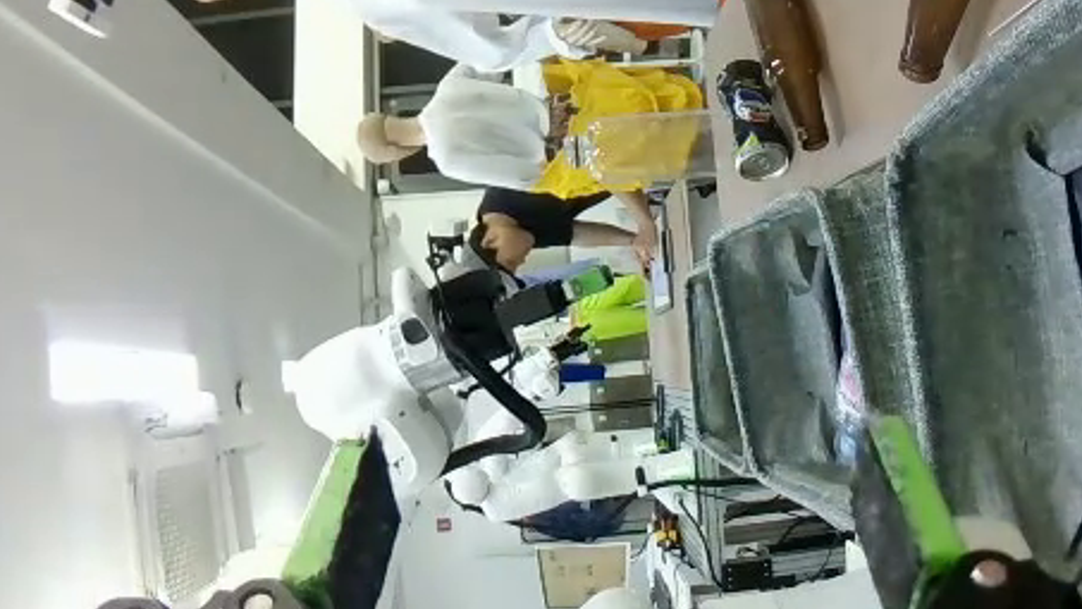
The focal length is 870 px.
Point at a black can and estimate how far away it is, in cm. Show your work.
Pixel: (758, 161)
Edge pixels: (740, 60), (767, 178)
Apparent span = sqrt((767 - 740)^2 + (178 - 60)^2) = 121 px
True span ≈ 13.3 cm
Depth = focal length * true span / apparent span = 870 * 13.3 / 121 = 95.6 cm
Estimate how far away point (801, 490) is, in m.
0.652
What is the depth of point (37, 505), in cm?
193.9
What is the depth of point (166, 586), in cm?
250.7
